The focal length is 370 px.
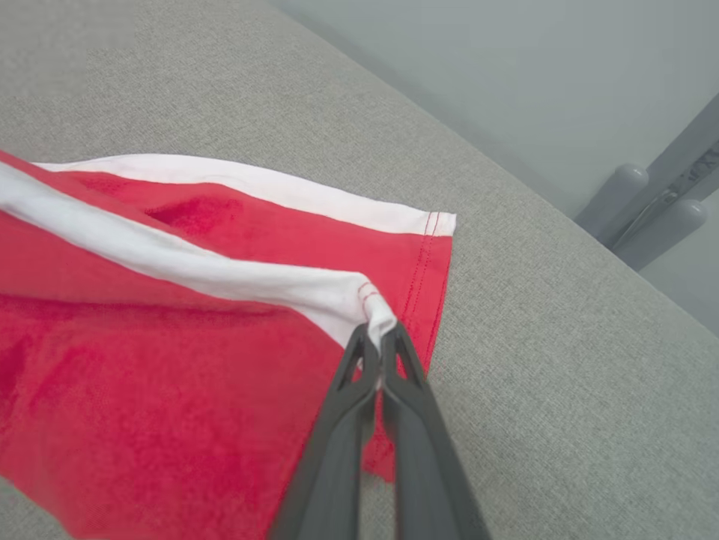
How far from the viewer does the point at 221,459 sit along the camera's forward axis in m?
0.15

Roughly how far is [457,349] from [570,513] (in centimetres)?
9.2

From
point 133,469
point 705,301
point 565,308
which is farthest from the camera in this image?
point 705,301

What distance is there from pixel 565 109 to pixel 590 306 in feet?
1.12

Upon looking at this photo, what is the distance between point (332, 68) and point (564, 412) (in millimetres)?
298

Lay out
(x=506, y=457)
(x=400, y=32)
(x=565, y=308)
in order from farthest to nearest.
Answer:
1. (x=400, y=32)
2. (x=565, y=308)
3. (x=506, y=457)

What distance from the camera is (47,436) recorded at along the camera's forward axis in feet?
0.49

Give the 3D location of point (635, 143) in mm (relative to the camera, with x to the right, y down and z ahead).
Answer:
(315, -145, 415)

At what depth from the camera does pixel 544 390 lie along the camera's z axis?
189mm

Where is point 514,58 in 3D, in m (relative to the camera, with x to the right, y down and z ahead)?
(0.195, -0.264, 0.472)

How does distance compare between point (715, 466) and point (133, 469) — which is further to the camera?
point (715, 466)

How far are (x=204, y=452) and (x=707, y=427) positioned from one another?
26.0 cm

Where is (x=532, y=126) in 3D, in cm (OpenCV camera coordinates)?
(23.3, -19.4, 50.5)

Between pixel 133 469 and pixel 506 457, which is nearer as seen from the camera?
pixel 133 469

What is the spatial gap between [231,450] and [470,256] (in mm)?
170

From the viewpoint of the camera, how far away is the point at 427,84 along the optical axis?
606 millimetres

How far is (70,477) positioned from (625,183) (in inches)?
22.51

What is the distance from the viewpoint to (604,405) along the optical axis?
187mm

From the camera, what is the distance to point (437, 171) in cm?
27.3

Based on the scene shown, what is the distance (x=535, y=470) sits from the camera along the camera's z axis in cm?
16.8

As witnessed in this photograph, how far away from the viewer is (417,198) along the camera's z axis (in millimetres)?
253

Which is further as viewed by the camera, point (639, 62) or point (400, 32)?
point (400, 32)

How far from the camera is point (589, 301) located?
224 millimetres
